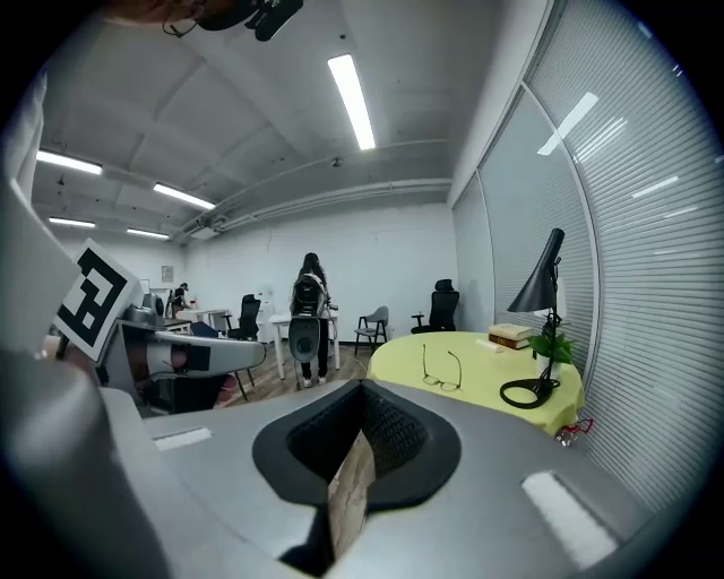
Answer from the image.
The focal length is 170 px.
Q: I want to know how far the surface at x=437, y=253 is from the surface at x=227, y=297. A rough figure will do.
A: 499 centimeters.
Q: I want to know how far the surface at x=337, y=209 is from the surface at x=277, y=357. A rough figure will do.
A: 289 centimeters.
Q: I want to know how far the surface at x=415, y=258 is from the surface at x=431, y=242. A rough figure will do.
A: 40 centimeters.
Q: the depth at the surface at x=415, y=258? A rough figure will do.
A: 290 centimeters.
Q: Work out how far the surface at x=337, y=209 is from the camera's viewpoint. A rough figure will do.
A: 326 centimeters.
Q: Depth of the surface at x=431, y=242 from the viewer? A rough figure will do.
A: 283 centimeters.
